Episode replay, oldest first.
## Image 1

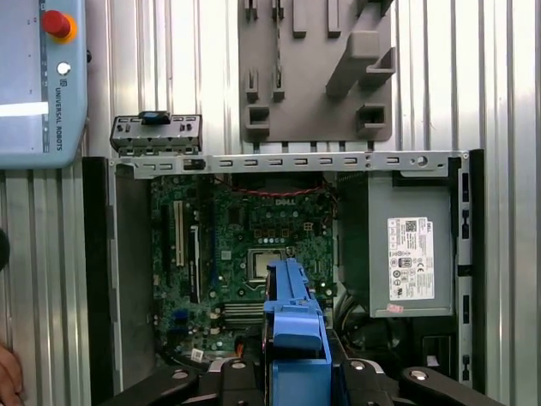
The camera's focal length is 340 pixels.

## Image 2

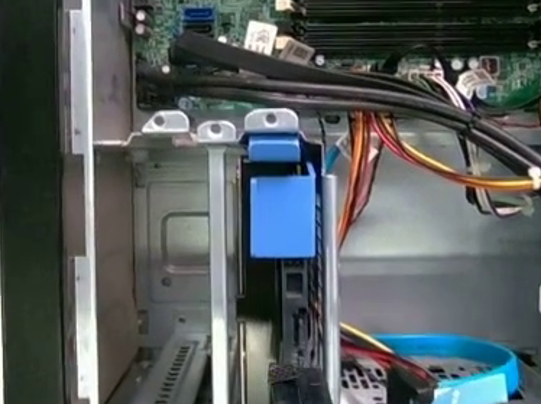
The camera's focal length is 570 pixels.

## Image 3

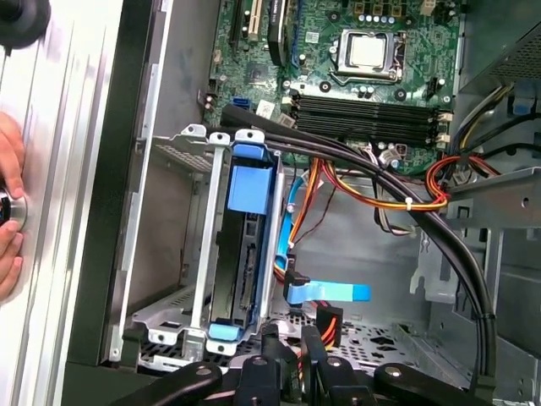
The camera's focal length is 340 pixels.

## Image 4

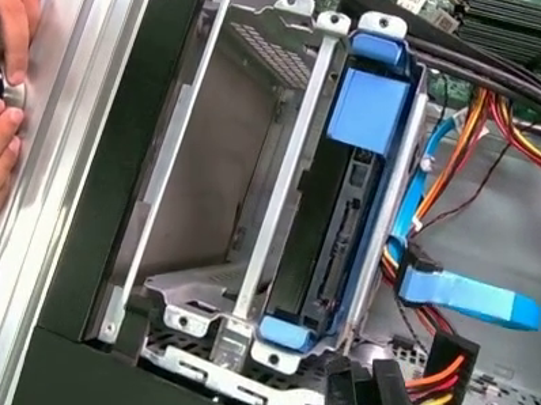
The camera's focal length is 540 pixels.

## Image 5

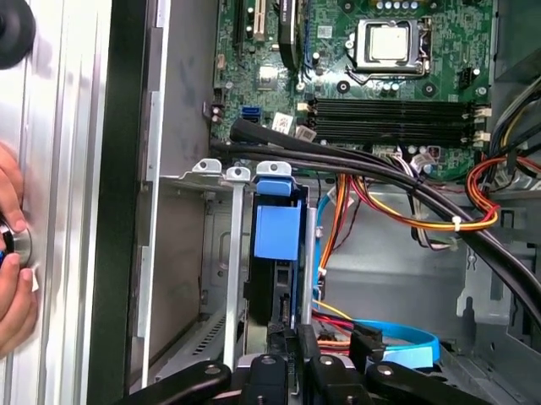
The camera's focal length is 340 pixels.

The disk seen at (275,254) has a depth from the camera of 16.6 centimetres.
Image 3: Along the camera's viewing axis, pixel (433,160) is 32.2 centimetres out.
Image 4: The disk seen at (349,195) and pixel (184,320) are 7.5 centimetres apart.
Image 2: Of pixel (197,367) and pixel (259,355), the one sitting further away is pixel (197,367).
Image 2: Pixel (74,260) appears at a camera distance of 17.6 centimetres.
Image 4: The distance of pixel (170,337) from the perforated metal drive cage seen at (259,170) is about 17.5 centimetres.
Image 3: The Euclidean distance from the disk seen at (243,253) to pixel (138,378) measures 8.7 centimetres.
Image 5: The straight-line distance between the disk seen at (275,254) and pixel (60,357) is 32.0 centimetres.
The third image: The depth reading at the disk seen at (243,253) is 19.8 centimetres.
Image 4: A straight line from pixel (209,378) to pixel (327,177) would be 7.9 centimetres long.
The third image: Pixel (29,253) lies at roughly 37.0 centimetres from the camera.
